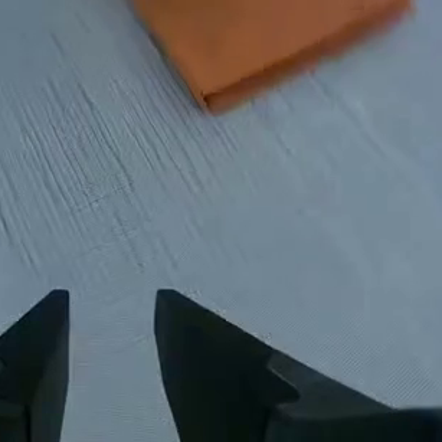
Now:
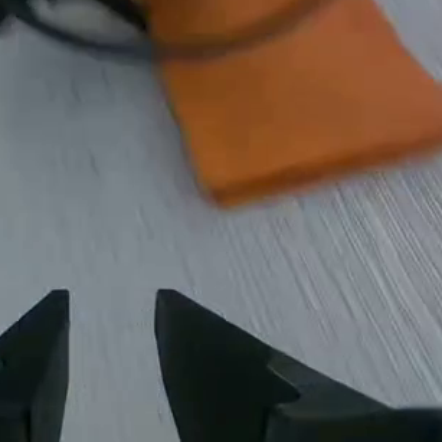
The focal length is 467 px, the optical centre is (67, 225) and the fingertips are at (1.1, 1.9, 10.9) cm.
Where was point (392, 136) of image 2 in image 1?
[353, 15]
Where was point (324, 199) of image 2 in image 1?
[304, 89]
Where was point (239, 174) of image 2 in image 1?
[224, 79]
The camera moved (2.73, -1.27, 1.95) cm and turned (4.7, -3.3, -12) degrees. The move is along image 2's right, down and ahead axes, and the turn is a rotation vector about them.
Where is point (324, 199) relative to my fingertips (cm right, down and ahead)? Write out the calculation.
In image 1: (304, 89)
Lens distortion: small
With the camera's turn undone = (304, 89) rotated by (-4.7, 3.3, 12) degrees = (354, 181)
Shift in x = 354 − 324 = 30 px
Pixels from centre = 354 − 67 = 287 px
Depth = (focal length × move right − pixels from centre × move ahead) ÷ shift = (467 × 2.73 − 287 × 1.95) ÷ 30 = (1274.91 − 559.65) ÷ 30 = 715.26 ÷ 30 = 23.8 cm
Right of the camera ≈ 13.3 cm
Down from the camera ≈ -1.3 cm
Offset = (right, down, depth) − fingertips = (13.3, -1.3, 23.8) − (1.1, 1.9, 10.9) = (12.2, -3.2, 12.9) cm
Would the fingertips close on that exact spot? no
